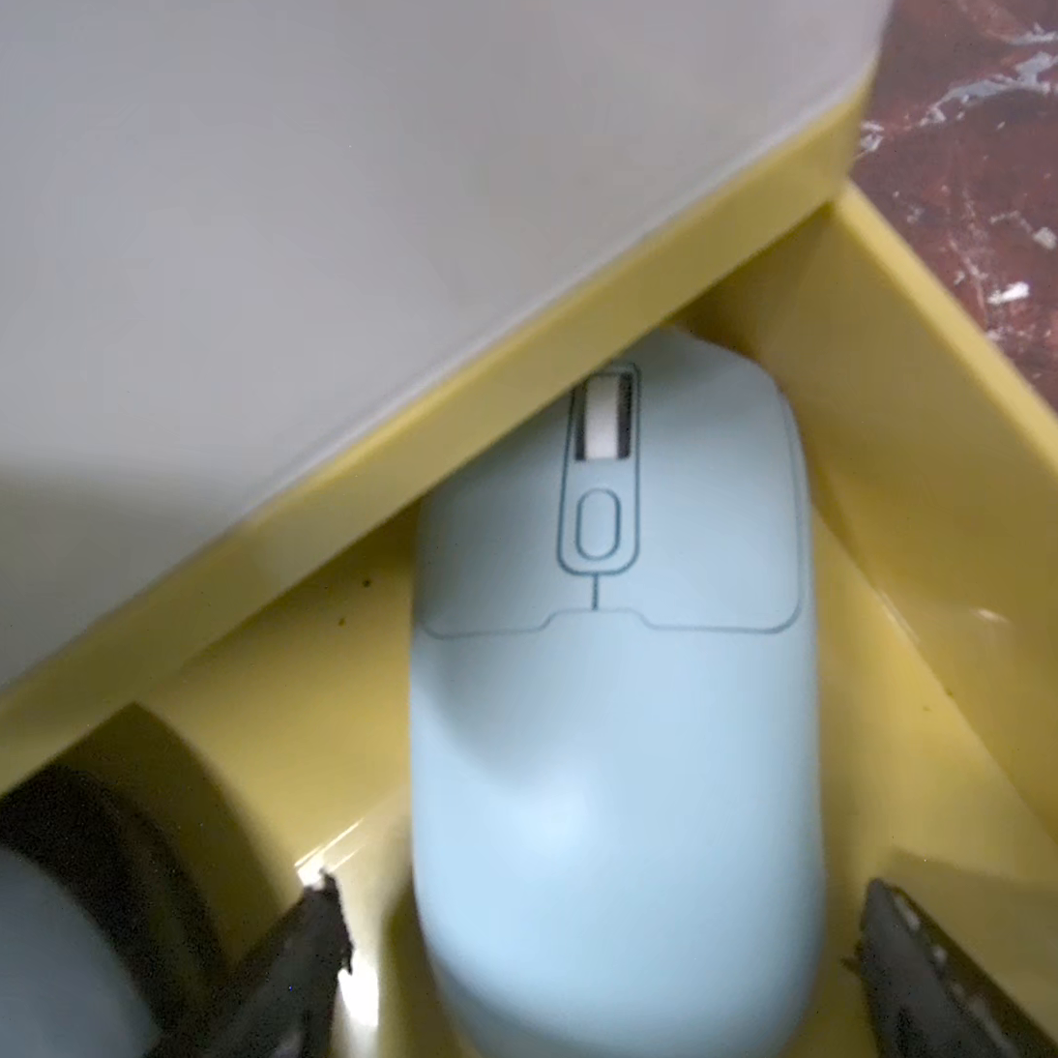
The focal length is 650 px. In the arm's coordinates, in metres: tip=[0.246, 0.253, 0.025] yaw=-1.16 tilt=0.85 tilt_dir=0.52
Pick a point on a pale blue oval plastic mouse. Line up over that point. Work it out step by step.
Pale blue oval plastic mouse: at (614, 745)
Going straight down, the gripper lands at: (601, 923)
Offset right in the picture ≈ 0.005 m
Offset up in the picture ≈ 0.021 m
Picture right, in the arm's axes = (cos(yaw), sin(yaw)) = (cos(-1.16), sin(-1.16)) = (0.399, -0.917)
Picture up, in the arm's axes = (-sin(yaw), cos(yaw)) = (0.917, 0.399)
Move = offset right * picture right + offset up * picture up = 0.005 * (0.399, -0.917) + 0.021 * (0.917, 0.399) = (0.021, 0.004) m
Target = tip + move = (0.246, 0.253) + (0.021, 0.004) = (0.267, 0.257) m
Length of the move = sqrt(0.021^2 + 0.004^2) = 0.021 m
Lined up before moving (within 0.02 m)? 0.021 >= 0.02, so no
